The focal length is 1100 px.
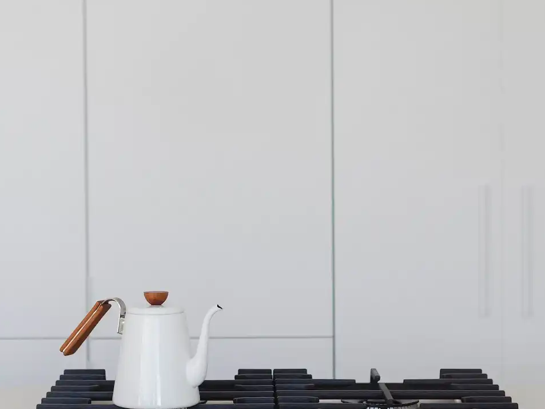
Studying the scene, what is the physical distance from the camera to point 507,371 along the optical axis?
2.79 meters

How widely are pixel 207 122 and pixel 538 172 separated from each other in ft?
2.77

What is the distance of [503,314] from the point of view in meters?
2.78

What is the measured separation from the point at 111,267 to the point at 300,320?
49 centimetres

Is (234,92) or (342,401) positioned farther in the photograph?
(234,92)

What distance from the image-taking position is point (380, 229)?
2.76 meters

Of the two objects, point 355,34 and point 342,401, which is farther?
point 355,34

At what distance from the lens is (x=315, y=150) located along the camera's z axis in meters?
2.75

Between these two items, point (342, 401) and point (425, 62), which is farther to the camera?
point (425, 62)

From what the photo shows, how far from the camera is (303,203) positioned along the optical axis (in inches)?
109

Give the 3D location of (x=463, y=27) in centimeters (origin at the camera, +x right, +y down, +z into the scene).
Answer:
(48, -44, 274)

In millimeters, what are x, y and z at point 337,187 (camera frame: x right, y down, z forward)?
(162, -42, 2754)

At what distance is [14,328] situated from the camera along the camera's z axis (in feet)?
9.09

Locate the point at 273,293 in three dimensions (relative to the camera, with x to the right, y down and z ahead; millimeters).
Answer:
(2, 223, 2766)

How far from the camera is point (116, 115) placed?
9.00ft

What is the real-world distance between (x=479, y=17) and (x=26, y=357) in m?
1.42

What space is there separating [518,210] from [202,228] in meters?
0.80

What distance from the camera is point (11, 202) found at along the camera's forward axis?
2.75 metres

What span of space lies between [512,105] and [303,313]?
2.42 ft

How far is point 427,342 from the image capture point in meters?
2.78

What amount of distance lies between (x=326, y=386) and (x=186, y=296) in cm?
98
